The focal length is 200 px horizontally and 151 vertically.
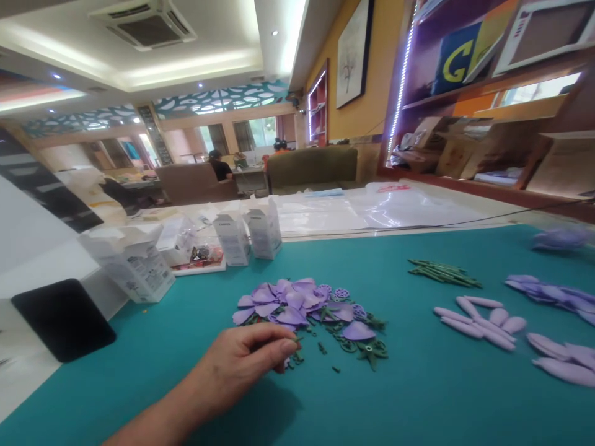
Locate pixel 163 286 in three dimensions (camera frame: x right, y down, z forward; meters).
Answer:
(-0.319, 0.203, 0.416)

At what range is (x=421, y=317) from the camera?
36.8 centimetres

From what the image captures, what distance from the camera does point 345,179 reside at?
5.605 feet

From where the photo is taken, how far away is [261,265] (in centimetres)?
52.0

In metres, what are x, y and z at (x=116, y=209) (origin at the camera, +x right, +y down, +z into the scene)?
(-0.900, -0.093, 0.831)

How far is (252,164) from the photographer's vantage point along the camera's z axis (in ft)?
13.606

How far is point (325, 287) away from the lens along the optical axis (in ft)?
1.392

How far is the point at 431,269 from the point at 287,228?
18.22 inches

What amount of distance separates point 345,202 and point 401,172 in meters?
0.611

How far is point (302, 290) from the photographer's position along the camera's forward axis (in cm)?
40.7

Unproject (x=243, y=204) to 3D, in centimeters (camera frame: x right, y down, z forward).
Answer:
(-14.6, -6.7, 50.4)

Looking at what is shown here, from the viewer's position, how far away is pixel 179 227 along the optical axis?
21.56 inches

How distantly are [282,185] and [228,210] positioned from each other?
1.264 metres

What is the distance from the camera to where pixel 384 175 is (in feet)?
5.069

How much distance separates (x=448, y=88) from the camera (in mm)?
1006

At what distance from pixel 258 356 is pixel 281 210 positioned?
2.723ft
